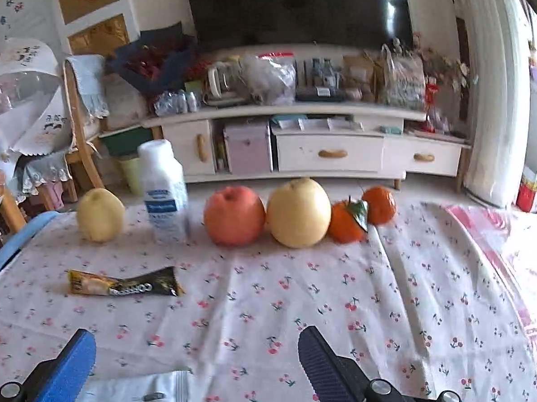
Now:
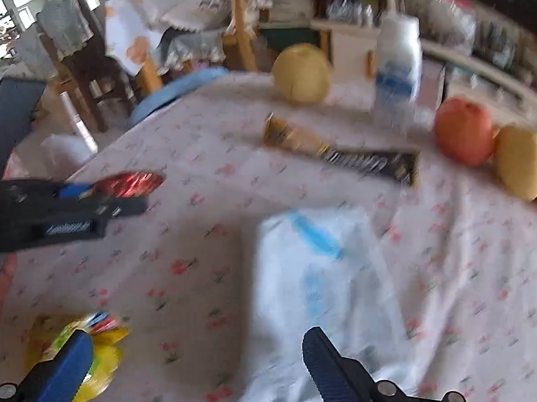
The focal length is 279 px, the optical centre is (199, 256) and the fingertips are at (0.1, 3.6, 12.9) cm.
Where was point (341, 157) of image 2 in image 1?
[120, 290]
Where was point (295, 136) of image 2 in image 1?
[87, 283]
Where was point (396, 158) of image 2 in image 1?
[158, 278]
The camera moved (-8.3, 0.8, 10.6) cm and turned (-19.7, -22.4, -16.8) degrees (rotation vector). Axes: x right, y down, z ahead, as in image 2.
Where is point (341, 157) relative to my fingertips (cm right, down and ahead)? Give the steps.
Same point in image 1: (120, 290)
Lens distortion: too large to triangulate
Estimated depth ≈ 20.9 cm
Right of the camera ≈ 12.4 cm
Down from the camera ≈ -8.7 cm
Offset = (right, down, depth) − fingertips = (12.4, -8.7, 20.9) − (0.1, 3.6, 12.9) = (12.3, -12.3, 8.0) cm
Is that point where the fingertips would close? no
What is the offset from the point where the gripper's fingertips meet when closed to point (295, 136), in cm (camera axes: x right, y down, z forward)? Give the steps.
Same point in image 1: (87, 283)
Lens distortion: too large to triangulate
Estimated depth ≈ 23.0 cm
Right of the camera ≈ 8.9 cm
Down from the camera ≈ -11.2 cm
Offset = (right, down, depth) − fingertips = (8.9, -11.2, 23.0) − (0.1, 3.6, 12.9) = (8.8, -14.8, 10.1) cm
Is that point where the fingertips would close? no
